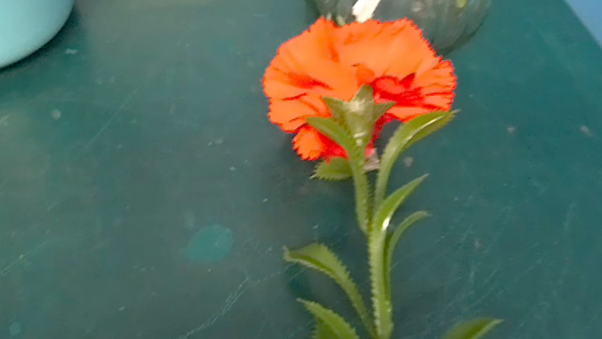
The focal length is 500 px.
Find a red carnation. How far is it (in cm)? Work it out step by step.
Pixel: (358, 81)
Edges: (269, 115), (429, 43)
Span in pixels = √((429 - 269)² + (115 - 43)²) = 175 px
Physical span ≈ 6.9 cm
Depth = focal length · physical span / span in pixels = 500 · 6.9 / 175 = 19.7 cm
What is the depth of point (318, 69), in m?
0.194
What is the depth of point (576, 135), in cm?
25.5
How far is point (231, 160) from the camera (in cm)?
22.7
